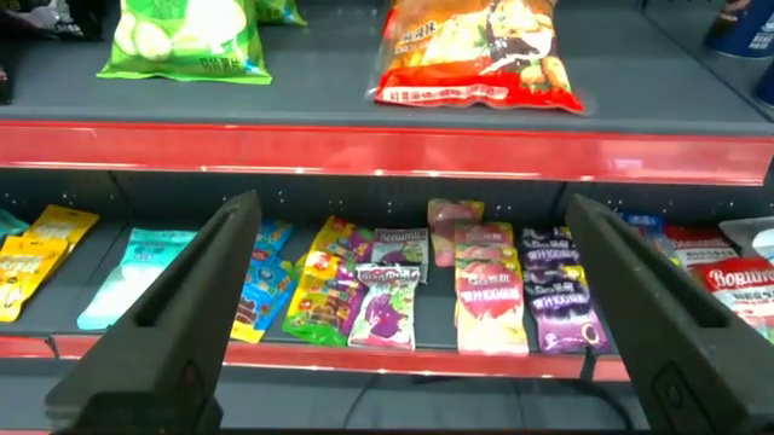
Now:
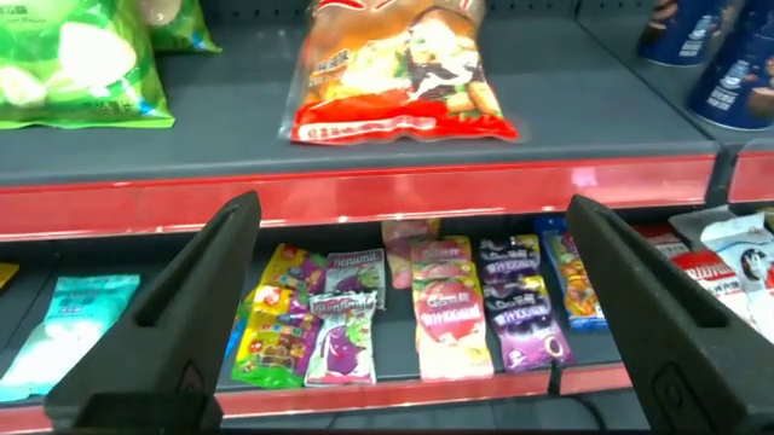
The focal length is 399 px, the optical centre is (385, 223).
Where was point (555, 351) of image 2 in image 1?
[591, 337]
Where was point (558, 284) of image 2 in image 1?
hidden
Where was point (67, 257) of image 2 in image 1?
[140, 212]
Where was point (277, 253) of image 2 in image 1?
[327, 224]
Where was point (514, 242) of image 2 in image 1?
[557, 232]
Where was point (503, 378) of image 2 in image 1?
[538, 358]
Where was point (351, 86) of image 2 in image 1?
[434, 55]
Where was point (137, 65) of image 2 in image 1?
[246, 28]
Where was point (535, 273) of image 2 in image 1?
[575, 263]
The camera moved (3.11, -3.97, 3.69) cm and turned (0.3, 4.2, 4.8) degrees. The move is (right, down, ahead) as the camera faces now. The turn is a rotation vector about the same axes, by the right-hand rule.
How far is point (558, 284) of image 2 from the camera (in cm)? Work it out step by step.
Same point in image 1: hidden, so can't triangulate
Depth by eye ~ 69.7 cm
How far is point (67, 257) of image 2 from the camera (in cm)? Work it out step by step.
Same point in image 1: (140, 212)
Lens distortion: small
Corrected for the turn = (140, 212) rotated by (-0.3, -4.2, -4.8) degrees = (98, 236)
Disparity in x = 98 - 67 = 31 px
Pixels from centre = 98 - 385 = -287 px
Depth = (focal length * move right - pixels from centre * move ahead) / disparity = (399 * 3.11 - (-287) * 3.69) / 31 = (1240.89 - (-1059.03)) / 31 = 2299.92 / 31 = 74.2 cm
